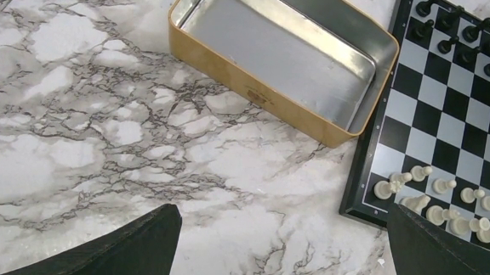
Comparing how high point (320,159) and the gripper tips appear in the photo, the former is higher.
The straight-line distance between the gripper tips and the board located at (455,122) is 31.6 cm.
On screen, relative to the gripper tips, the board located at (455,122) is higher.
